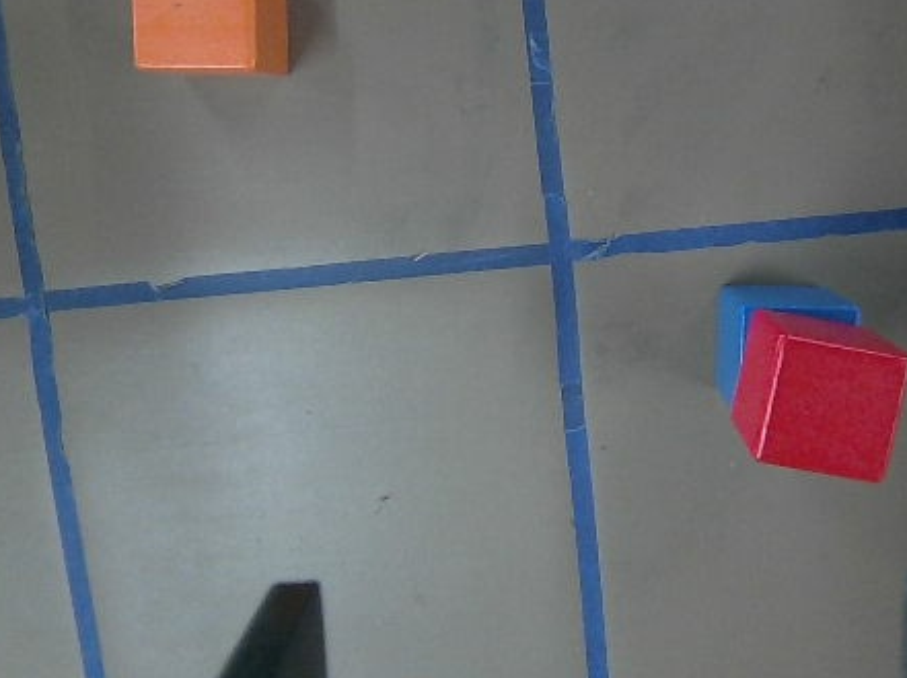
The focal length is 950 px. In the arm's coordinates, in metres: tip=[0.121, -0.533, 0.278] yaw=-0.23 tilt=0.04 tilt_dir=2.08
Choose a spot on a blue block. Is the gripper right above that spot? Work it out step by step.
Blue block: pixel (741, 303)
Going straight down, the gripper lands at: (583, 340)
Gap right in the picture ≈ 0.066 m
Gap up in the picture ≈ 0.022 m
Picture right, in the arm's axes = (cos(yaw), sin(yaw)) = (cos(-0.23), sin(-0.23)) = (0.974, -0.228)
Picture up, in the arm's axes = (-sin(yaw), cos(yaw)) = (0.228, 0.974)
Move = gap right × picture right + gap up × picture up = 0.066 × (0.974, -0.228) + 0.022 × (0.228, 0.974) = (0.069, 0.006) m
Goal = tip + move = (0.121, -0.533) + (0.069, 0.006) = (0.190, -0.527) m
Distance to move = √(0.069² + 0.006²) = 0.069 m
Lined up (within 0.02 m)? 0.069 ≥ 0.02, so no
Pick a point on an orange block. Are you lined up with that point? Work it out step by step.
Orange block: pixel (210, 1)
Going straight down, the gripper lands at: (583, 340)
Gap right in the picture ≈ -0.146 m
Gap up in the picture ≈ 0.147 m
Picture right, in the arm's axes = (cos(yaw), sin(yaw)) = (cos(-0.23), sin(-0.23)) = (0.974, -0.228)
Picture up, in the arm's axes = (-sin(yaw), cos(yaw)) = (0.228, 0.974)
Move = gap right × picture right + gap up × picture up = -0.146 × (0.974, -0.228) + 0.147 × (0.228, 0.974) = (-0.109, 0.176) m
Goal = tip + move = (0.121, -0.533) + (-0.109, 0.176) = (0.012, -0.357) m
Distance to move = √((-0.109)² + 0.176²) = 0.207 m
Lined up (within 0.02 m)? 0.207 ≥ 0.02, so no
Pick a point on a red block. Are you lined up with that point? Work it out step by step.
Red block: pixel (817, 401)
Going straight down, the gripper lands at: (583, 340)
Gap right in the picture ≈ 0.083 m
Gap up in the picture ≈ -0.008 m
Picture right, in the arm's axes = (cos(yaw), sin(yaw)) = (cos(-0.23), sin(-0.23)) = (0.974, -0.228)
Picture up, in the arm's axes = (-sin(yaw), cos(yaw)) = (0.228, 0.974)
Move = gap right × picture right + gap up × picture up = 0.083 × (0.974, -0.228) + (-0.008) × (0.228, 0.974) = (0.079, -0.027) m
Goal = tip + move = (0.121, -0.533) + (0.079, -0.027) = (0.200, -0.560) m
Distance to move = √(0.079² + (-0.027)²) = 0.083 m
Lined up (within 0.02 m)? 0.083 ≥ 0.02, so no
